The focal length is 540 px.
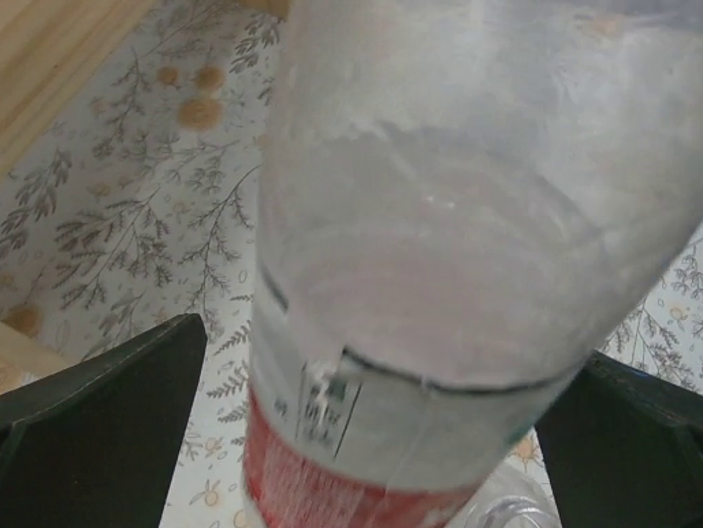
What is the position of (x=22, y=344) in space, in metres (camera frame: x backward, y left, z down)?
(-0.262, 0.160, 0.039)

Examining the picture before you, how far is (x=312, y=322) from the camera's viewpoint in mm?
73

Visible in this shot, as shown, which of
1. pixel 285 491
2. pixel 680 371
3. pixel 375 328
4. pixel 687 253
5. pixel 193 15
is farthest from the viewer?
pixel 193 15

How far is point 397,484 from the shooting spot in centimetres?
9.6

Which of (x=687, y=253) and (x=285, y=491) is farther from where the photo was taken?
(x=687, y=253)

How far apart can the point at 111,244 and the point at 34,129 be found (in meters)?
0.219

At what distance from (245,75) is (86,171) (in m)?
0.164

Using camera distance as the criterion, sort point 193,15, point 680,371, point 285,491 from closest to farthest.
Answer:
point 285,491 → point 680,371 → point 193,15

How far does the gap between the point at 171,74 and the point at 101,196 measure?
13.8cm

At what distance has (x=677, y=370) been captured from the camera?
1.289 feet

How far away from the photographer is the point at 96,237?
1.395 ft

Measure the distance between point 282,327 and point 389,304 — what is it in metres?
0.022

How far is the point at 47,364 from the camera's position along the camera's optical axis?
286 mm

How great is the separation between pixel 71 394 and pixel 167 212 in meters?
0.368

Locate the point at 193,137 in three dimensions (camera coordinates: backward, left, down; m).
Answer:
(-0.468, 0.137, -0.110)

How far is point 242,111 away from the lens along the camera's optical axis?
0.481m

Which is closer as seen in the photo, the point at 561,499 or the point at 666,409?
the point at 666,409

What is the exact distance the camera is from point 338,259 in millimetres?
64

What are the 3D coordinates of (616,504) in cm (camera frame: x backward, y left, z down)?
(-9.5, -4.8, 4.3)

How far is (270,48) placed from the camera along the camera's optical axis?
515 millimetres

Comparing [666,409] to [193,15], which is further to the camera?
[193,15]

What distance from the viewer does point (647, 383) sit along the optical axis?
0.308 ft

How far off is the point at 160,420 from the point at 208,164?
1.198ft
